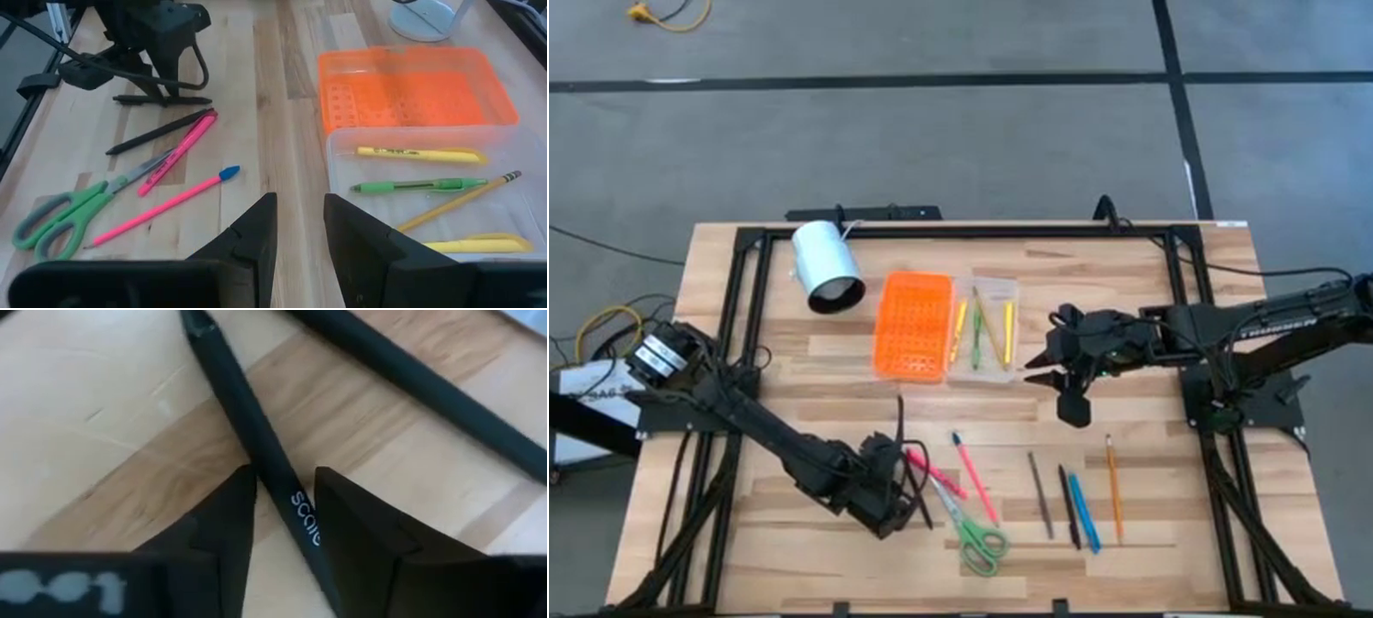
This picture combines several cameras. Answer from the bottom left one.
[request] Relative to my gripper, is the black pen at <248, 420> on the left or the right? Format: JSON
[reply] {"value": "left"}
